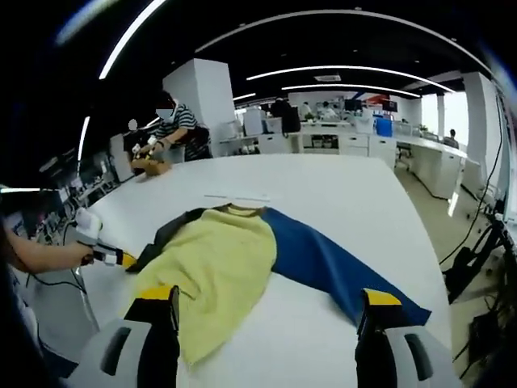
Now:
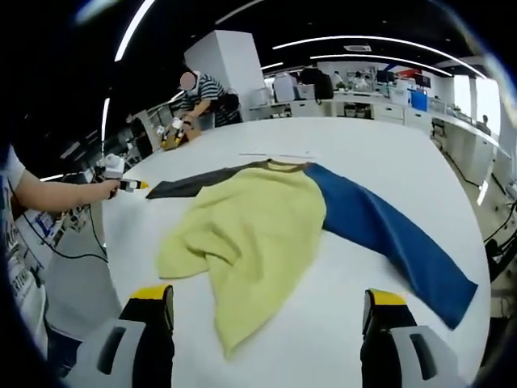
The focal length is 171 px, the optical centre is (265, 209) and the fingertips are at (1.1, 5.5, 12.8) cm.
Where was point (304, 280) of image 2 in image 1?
[254, 314]
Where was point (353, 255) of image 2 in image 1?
[298, 293]
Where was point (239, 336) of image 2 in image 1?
[198, 356]
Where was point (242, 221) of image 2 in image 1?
[203, 261]
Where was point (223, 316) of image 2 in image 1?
[185, 340]
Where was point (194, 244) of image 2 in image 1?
[163, 279]
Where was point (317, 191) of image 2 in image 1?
[271, 235]
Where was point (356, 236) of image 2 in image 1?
[302, 277]
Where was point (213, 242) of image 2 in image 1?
[178, 279]
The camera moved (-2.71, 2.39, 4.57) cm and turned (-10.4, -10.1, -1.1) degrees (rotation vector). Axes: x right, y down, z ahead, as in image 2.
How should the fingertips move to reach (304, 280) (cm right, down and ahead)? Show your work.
Same point in image 1: (254, 314)
Lens distortion: too large to triangulate
Estimated depth ~ 19.5 cm
Right of the camera ~ 4.9 cm
Down from the camera ~ 8.8 cm
From the fingertips = (right, down, depth) - fingertips = (4.9, 8.8, 19.5) - (1.1, 5.5, 12.8) = (3.8, 3.3, 6.7) cm
Is that point where the fingertips would close? no
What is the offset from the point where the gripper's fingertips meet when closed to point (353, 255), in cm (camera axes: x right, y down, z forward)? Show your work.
Same point in image 1: (298, 293)
Lens distortion: too large to triangulate
Estimated depth ~ 20.4 cm
Right of the camera ~ 11.9 cm
Down from the camera ~ 6.1 cm
From the fingertips = (right, down, depth) - fingertips = (11.9, 6.1, 20.4) - (1.1, 5.5, 12.8) = (10.8, 0.6, 7.6) cm
Is that point where the fingertips would close? no
